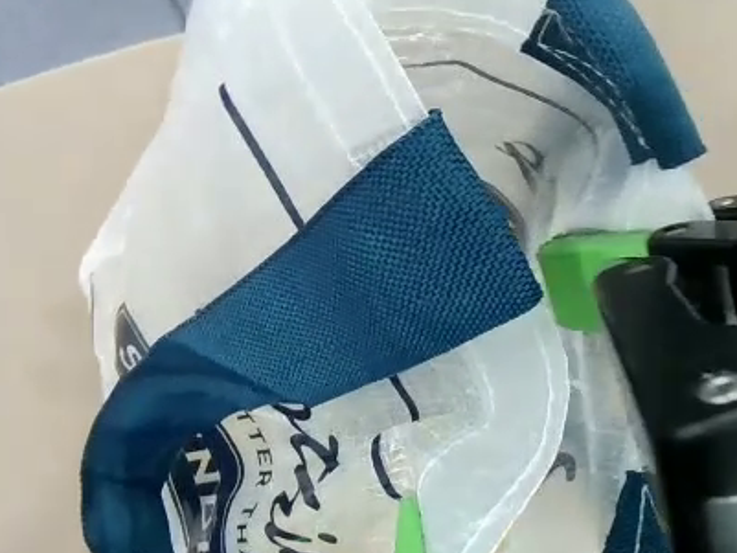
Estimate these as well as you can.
3D dist the surface at (46, 432) to the surface at (56, 313): 6.8 cm
distance camera to the surface at (78, 496): 34.2 cm
camera depth of the surface at (723, 30): 48.7 cm
camera range to the surface at (63, 520): 33.8 cm
the surface at (532, 406) camera range: 13.3 cm
